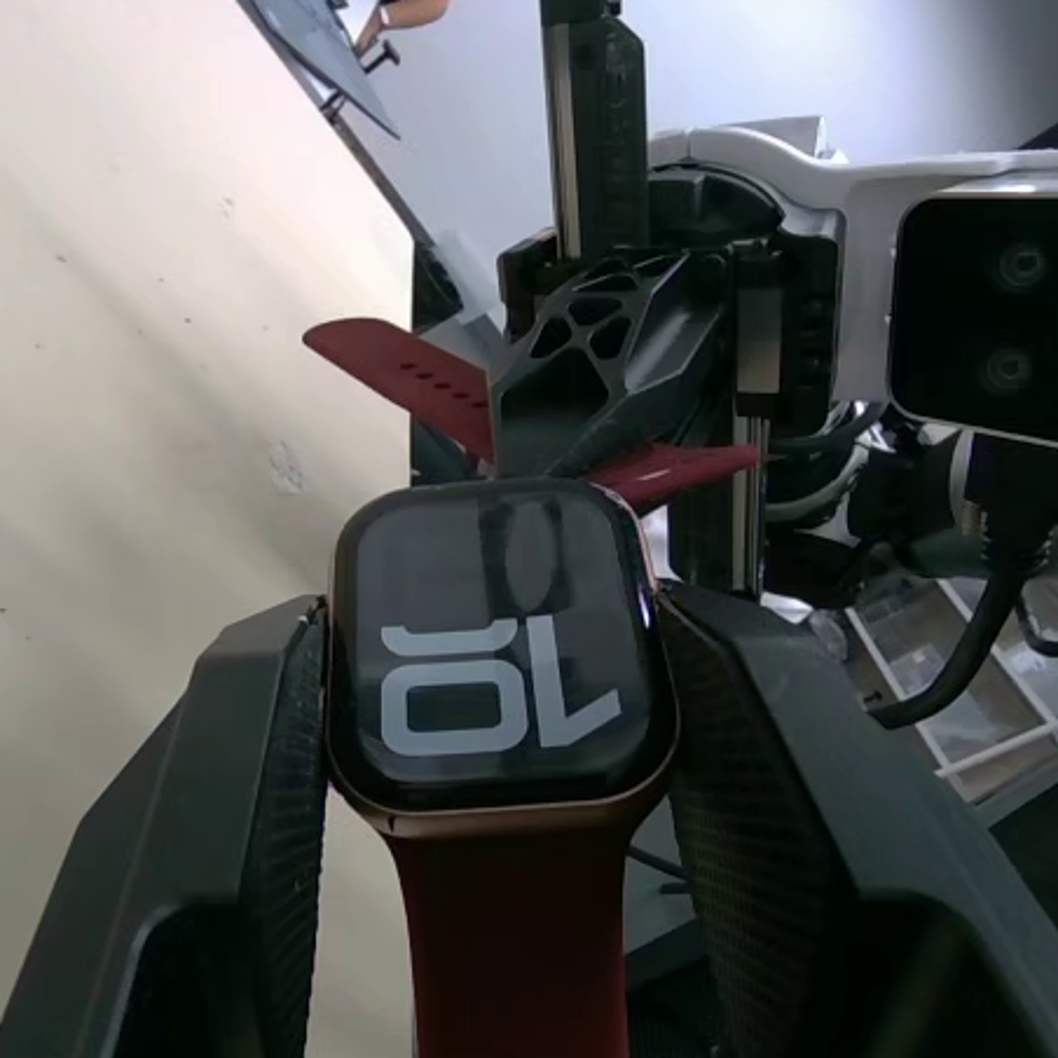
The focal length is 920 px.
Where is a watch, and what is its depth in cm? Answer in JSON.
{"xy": [499, 691], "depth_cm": 8.7}
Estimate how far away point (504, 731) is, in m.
0.084
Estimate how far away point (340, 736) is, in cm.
8.6
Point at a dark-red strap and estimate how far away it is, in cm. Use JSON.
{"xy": [516, 916], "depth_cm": 8.9}
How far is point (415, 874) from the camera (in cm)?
8.8
